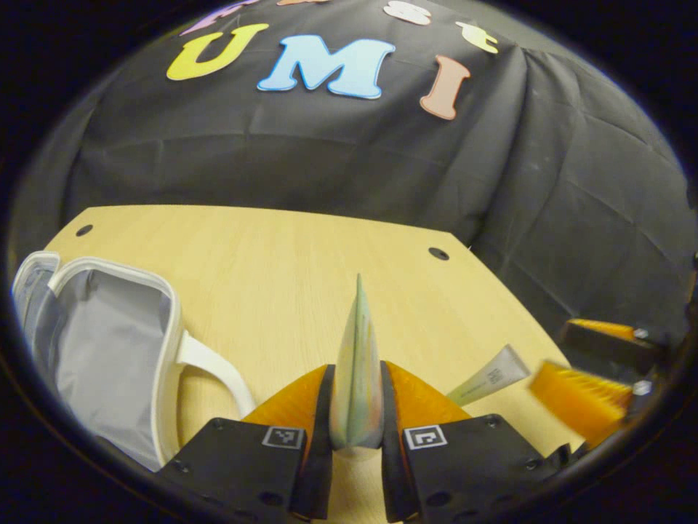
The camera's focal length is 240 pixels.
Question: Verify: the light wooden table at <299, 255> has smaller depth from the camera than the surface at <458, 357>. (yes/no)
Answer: No.

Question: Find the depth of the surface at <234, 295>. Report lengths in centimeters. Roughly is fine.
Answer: 27 cm.

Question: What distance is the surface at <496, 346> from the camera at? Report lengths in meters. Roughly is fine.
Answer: 0.28 m.

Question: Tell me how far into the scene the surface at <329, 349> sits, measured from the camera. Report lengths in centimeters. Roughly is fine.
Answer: 24 cm.

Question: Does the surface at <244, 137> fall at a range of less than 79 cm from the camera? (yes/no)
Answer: Yes.

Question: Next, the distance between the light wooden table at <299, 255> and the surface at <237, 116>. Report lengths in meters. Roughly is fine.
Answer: 0.57 m.

